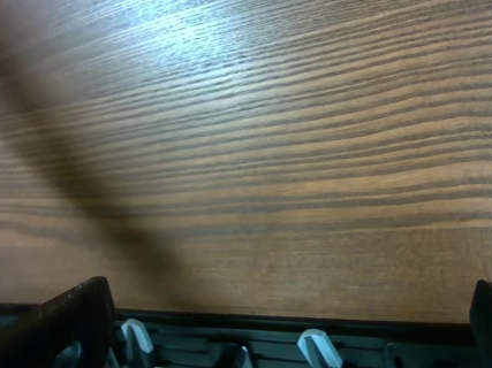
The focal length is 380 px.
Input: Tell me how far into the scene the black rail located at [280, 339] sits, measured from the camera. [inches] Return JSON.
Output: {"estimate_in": 12.9}
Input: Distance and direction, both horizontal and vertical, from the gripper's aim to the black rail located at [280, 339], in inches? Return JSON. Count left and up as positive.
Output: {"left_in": 0.7, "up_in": -8.2}
